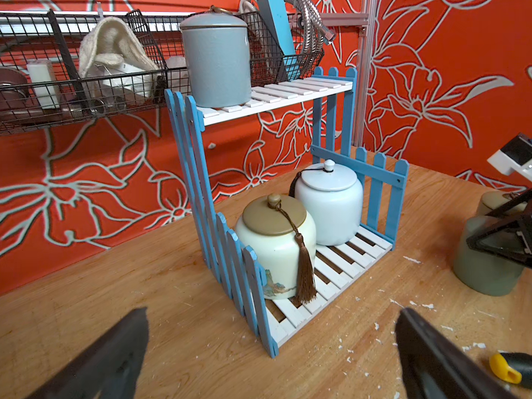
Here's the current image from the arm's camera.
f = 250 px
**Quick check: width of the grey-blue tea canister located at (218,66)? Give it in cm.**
7.3

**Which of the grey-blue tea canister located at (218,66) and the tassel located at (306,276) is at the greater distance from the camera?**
tassel

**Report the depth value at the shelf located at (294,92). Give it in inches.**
14.7

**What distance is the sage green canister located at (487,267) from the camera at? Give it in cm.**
37.0

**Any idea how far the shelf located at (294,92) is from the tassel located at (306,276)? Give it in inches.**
9.8

